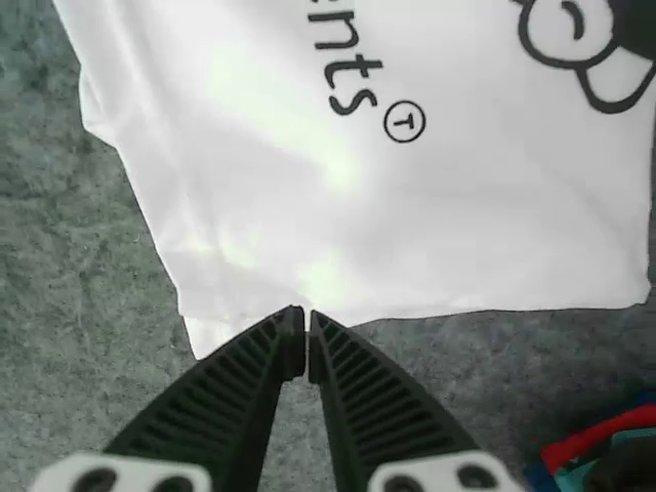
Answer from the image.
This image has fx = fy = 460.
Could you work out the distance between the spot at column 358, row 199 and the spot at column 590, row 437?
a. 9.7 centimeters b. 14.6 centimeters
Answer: b
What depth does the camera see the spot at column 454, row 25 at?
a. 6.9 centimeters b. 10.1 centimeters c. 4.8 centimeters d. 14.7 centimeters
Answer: d
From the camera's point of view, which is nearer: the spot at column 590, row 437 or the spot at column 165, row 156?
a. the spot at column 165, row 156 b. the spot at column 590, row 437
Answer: a
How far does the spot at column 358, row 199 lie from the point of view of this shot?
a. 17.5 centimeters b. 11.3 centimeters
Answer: a
